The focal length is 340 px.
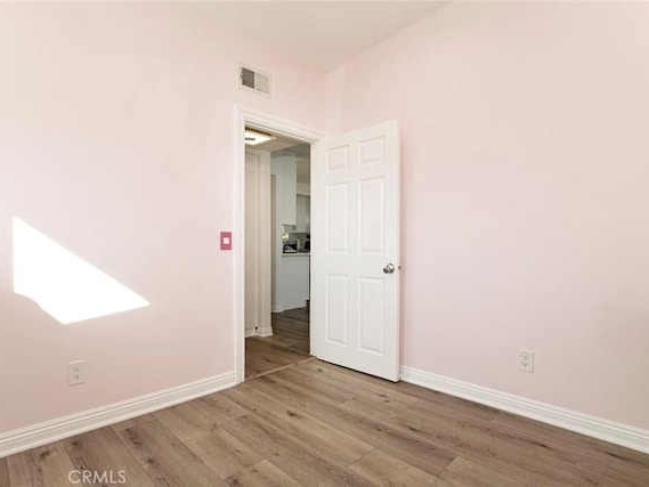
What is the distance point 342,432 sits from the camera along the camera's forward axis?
199 centimetres

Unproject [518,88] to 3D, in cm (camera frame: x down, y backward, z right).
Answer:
(-100, -226, 125)

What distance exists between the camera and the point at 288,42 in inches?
115

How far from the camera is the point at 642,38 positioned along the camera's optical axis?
185 centimetres

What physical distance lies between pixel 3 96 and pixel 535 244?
313 centimetres

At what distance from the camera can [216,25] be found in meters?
2.61

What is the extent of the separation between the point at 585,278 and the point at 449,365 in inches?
41.8

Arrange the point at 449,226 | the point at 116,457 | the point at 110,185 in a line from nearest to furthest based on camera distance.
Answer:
the point at 116,457 → the point at 110,185 → the point at 449,226

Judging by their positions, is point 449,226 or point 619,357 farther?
point 449,226

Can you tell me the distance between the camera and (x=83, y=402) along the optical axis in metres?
1.99

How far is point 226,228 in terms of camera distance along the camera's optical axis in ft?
8.72

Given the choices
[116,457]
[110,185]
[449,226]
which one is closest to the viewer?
[116,457]

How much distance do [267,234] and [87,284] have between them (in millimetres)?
2400

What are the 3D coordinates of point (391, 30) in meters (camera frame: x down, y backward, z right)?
(-1.75, -2.84, 0.55)

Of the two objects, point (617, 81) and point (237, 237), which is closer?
point (617, 81)

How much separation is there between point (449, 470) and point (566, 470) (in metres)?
0.56

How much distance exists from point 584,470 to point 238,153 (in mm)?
2822

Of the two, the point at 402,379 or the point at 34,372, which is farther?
the point at 402,379

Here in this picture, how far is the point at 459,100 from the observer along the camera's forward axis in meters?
2.53

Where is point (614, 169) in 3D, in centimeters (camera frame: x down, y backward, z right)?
(-41, -193, 158)

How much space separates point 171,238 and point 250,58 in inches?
63.9

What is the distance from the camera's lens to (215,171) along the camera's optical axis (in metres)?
2.59

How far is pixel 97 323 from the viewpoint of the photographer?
6.71ft
